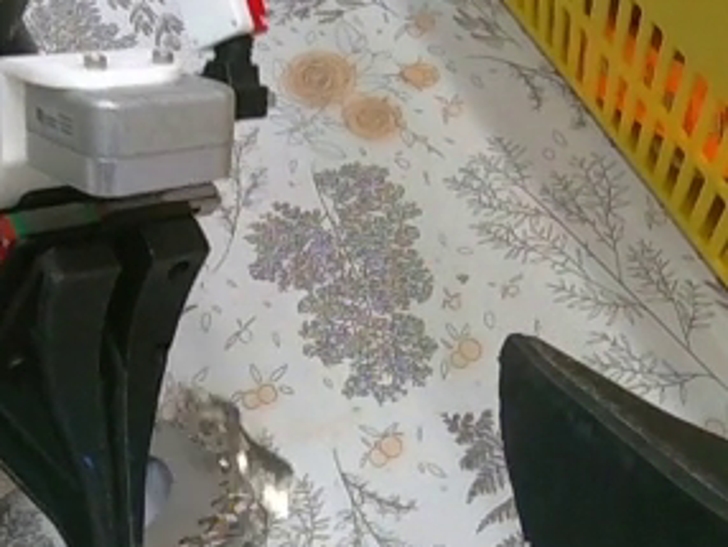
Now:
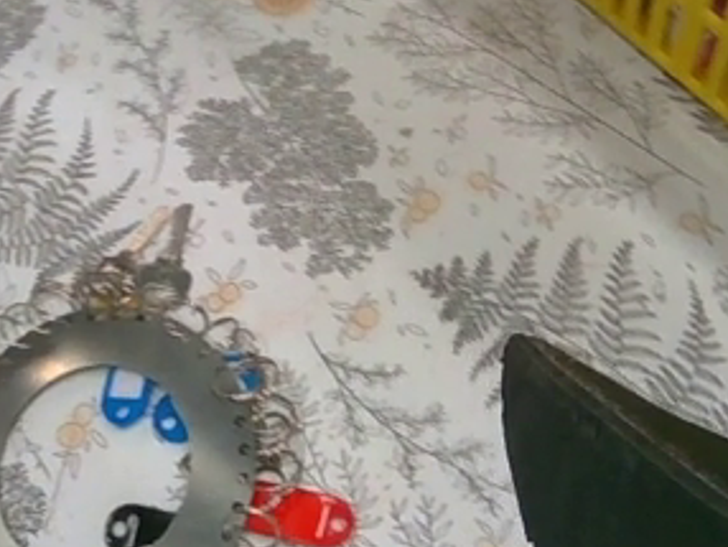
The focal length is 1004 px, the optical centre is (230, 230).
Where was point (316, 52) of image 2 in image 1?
[393, 181]
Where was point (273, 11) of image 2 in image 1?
[360, 133]
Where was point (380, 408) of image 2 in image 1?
[387, 538]
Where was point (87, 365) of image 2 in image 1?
hidden
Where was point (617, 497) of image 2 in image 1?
on the gripper
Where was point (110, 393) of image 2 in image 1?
hidden
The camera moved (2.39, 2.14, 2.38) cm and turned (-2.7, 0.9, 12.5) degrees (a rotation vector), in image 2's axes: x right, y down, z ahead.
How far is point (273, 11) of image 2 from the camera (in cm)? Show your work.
In image 1: (360, 133)
Lens distortion: small
With the camera's turn undone = (360, 133) rotated by (2.7, -0.9, -12.5) degrees = (316, 61)
Disparity in y = 61 - 11 = 50 px
Pixels from centre = 61 - 230 = -169 px
Depth = (focal length * move down - pixels from centre * move ahead) / disparity = (1004 * 2.14 - (-169) * 2.38) / 50 = (2148.56 - (-402.22)) / 50 = 2550.78 / 50 = 51.0 cm
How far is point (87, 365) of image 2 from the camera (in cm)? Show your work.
In image 1: hidden, so can't triangulate
Depth: about 43.8 cm
